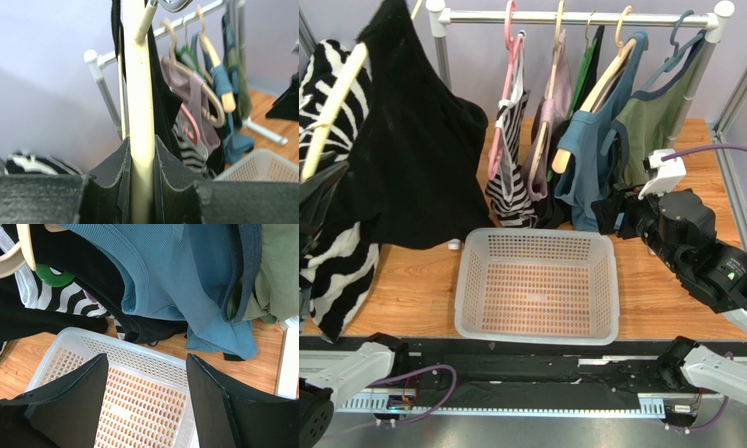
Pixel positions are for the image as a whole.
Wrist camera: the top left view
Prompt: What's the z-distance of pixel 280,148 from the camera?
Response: It's roughly 30.4 inches from the lens.

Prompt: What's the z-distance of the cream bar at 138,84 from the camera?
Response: It's roughly 4.1 inches from the lens.

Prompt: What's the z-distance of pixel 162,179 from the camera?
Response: It's roughly 2.8 inches from the lens.

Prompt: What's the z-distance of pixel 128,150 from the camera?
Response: It's roughly 4.3 inches from the lens.

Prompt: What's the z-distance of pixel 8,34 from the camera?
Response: It's roughly 23.5 inches from the lens.

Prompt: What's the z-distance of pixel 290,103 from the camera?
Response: It's roughly 16.8 inches from the lens.

